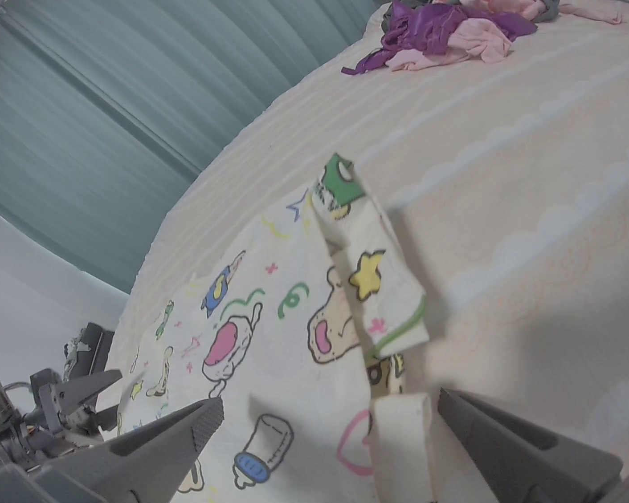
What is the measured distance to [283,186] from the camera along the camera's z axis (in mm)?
278

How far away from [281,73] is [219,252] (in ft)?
4.485

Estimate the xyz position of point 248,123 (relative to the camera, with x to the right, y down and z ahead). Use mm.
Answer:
(-408, -800, 1338)

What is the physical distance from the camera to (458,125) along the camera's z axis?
0.504ft

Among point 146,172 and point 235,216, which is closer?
point 235,216

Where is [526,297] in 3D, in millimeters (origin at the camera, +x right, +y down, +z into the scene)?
(84, 15, 70)

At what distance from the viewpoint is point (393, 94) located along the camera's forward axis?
257 millimetres

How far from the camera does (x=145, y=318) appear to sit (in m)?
0.410

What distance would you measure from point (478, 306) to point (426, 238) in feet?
0.156

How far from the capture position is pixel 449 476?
4.9cm

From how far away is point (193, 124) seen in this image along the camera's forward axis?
127.0cm

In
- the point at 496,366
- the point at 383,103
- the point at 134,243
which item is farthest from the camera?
the point at 134,243

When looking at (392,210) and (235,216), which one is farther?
(235,216)

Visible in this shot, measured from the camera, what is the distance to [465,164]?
0.129 m

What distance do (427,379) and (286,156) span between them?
34.6 cm

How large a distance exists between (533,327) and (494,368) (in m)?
0.022

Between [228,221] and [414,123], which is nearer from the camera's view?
[414,123]

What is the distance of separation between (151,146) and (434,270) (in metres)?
1.772

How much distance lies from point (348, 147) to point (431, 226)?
15.3 cm

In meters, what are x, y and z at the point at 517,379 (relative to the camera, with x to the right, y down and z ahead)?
(0.072, 0.042, 0.056)

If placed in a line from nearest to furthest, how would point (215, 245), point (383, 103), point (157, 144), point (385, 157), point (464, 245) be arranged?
1. point (464, 245)
2. point (385, 157)
3. point (383, 103)
4. point (215, 245)
5. point (157, 144)

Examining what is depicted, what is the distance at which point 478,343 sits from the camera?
73 millimetres

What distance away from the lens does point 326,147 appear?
27.1 cm
